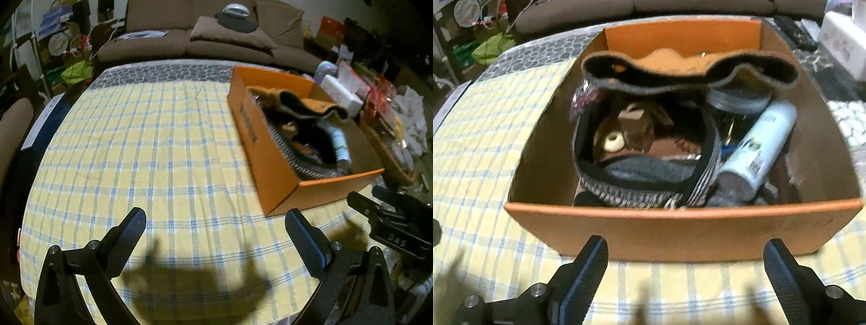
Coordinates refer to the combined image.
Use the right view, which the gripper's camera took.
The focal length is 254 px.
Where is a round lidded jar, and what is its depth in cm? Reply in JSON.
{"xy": [737, 98], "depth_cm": 22.4}
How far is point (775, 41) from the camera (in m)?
0.28
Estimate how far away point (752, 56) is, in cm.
20.5
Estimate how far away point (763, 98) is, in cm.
22.9
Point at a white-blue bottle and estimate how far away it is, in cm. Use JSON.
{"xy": [758, 145], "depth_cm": 19.4}
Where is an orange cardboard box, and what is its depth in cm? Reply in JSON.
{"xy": [684, 227], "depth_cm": 14.1}
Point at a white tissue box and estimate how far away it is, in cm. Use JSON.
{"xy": [861, 50], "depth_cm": 31.3}
